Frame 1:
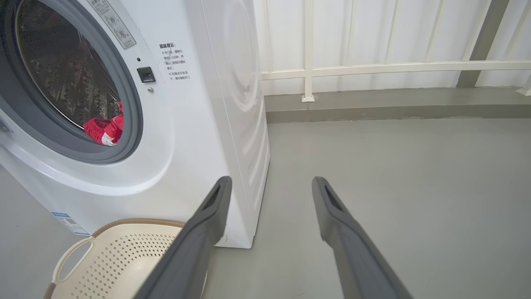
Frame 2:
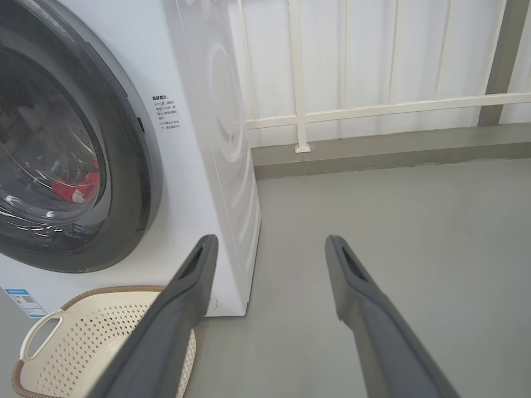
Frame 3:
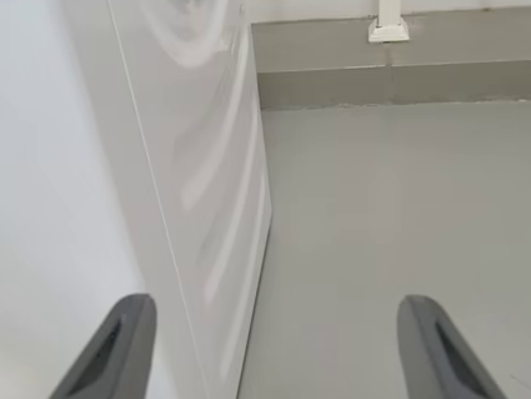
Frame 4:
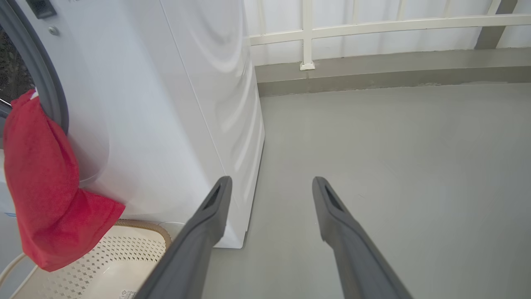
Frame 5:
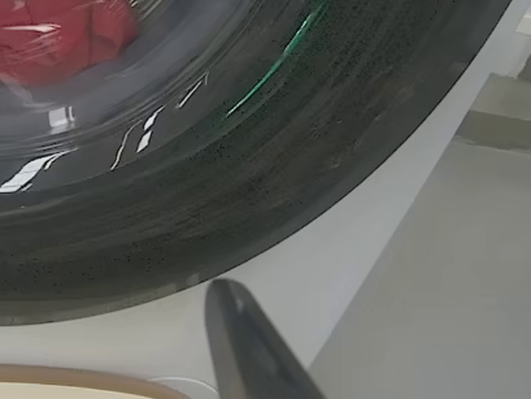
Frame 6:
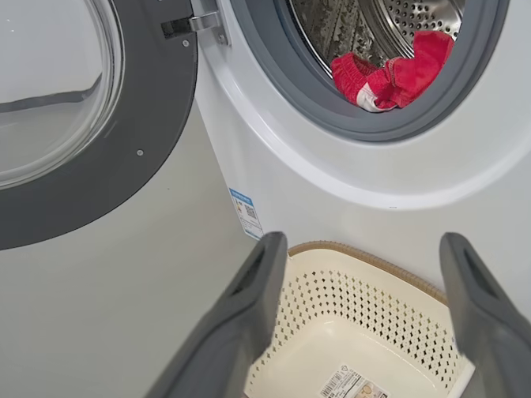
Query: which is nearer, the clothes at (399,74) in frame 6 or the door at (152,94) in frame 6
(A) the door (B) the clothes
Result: B
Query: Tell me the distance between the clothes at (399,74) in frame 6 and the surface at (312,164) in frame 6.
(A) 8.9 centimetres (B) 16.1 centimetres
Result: B
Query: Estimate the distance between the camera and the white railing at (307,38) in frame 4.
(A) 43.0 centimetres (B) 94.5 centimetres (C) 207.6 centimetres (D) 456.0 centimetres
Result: B
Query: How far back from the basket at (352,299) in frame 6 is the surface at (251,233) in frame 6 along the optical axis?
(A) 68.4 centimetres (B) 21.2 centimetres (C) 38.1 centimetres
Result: B
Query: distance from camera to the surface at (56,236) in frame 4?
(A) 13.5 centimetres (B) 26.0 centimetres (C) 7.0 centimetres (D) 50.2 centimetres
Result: B
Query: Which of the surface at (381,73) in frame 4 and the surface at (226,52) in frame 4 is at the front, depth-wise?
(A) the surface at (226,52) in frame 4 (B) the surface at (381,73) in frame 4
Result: A
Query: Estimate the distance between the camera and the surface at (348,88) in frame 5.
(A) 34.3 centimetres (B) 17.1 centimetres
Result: A
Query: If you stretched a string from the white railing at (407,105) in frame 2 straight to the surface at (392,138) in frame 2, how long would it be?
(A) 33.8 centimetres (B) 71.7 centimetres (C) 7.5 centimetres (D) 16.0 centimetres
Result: D
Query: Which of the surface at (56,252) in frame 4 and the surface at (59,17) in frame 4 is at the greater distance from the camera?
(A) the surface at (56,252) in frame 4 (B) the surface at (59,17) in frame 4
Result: A
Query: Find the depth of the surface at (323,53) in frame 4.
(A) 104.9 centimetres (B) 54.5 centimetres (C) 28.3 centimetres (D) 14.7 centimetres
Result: A
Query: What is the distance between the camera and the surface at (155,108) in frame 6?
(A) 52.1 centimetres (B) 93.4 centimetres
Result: A
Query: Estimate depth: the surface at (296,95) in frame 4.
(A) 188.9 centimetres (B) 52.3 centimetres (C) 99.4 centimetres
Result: C
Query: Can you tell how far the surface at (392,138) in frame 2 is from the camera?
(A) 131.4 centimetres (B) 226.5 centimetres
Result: A
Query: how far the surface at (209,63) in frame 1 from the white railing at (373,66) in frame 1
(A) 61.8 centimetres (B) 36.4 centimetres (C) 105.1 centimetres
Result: C
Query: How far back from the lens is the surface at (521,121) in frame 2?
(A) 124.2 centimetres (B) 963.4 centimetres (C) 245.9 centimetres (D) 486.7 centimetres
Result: A
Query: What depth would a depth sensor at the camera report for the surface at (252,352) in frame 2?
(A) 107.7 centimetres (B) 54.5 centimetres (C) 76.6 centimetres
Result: B
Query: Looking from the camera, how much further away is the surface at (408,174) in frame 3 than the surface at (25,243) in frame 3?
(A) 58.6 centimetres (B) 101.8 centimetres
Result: A
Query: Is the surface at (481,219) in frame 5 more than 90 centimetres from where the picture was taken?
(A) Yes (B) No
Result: A
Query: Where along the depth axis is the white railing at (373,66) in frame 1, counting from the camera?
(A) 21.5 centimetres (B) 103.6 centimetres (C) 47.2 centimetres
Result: B
